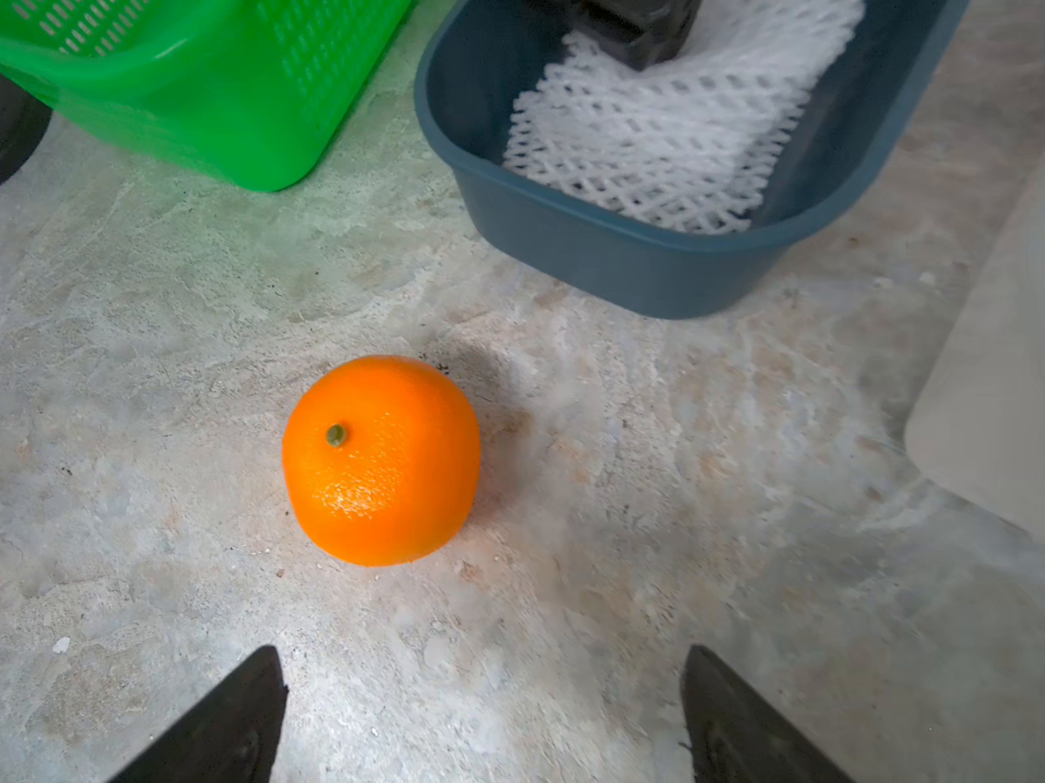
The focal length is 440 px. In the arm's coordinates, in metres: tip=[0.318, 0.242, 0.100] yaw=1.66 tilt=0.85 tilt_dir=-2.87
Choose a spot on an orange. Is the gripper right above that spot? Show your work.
Orange: pixel (379, 444)
Spot straight below the gripper: (522, 633)
Offset right in the image ≈ -0.040 m
Offset up in the image ≈ 0.057 m
Image right, in the arm's axes = (cos(yaw), sin(yaw)) = (cos(1.66), sin(1.66)) = (-0.089, 0.996)
Image up, in the arm's axes = (-sin(yaw), cos(yaw)) = (-0.996, -0.089)
Move = offset right × image right + offset up × image up = -0.040 × (-0.089, 0.996) + 0.057 × (-0.996, -0.089) = (-0.053, -0.045) m
Goal = tip + move = (0.318, 0.242) + (-0.053, -0.045) = (0.265, 0.197) m
Distance to move = √((-0.053)² + (-0.045)²) = 0.070 m
Lined up (within 0.02 m)? 0.070 ≥ 0.02, so no
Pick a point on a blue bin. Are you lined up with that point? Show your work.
Blue bin: pixel (662, 273)
Spot straight below the gripper: (522, 633)
Offset right in the image ≈ 0.058 m
Offset up in the image ≈ 0.112 m
Image right, in the arm's axes = (cos(yaw), sin(yaw)) = (cos(1.66), sin(1.66)) = (-0.089, 0.996)
Image up, in the arm's axes = (-sin(yaw), cos(yaw)) = (-0.996, -0.089)
Move = offset right × image right + offset up × image up = 0.058 × (-0.089, 0.996) + 0.112 × (-0.996, -0.089) = (-0.117, 0.048) m
Goal = tip + move = (0.318, 0.242) + (-0.117, 0.048) = (0.201, 0.290) m
Distance to move = √((-0.117)² + 0.048²) = 0.126 m
Lined up (within 0.02 m)? 0.126 ≥ 0.02, so no
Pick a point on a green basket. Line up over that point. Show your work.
Green basket: pixel (218, 85)
Spot straight below the gripper: (522, 633)
Offset right in the image ≈ -0.122 m
Offset up in the image ≈ 0.213 m
Image right, in the arm's axes = (cos(yaw), sin(yaw)) = (cos(1.66), sin(1.66)) = (-0.089, 0.996)
Image up, in the arm's axes = (-sin(yaw), cos(yaw)) = (-0.996, -0.089)
Move = offset right × image right + offset up × image up = -0.122 × (-0.089, 0.996) + 0.213 × (-0.996, -0.089) = (-0.201, -0.140) m
Goal = tip + move = (0.318, 0.242) + (-0.201, -0.140) = (0.117, 0.102) m
Distance to move = √((-0.201)² + (-0.140)²) = 0.245 m
Lined up before the move (within 0.02 m)? 0.245 ≥ 0.02, so no
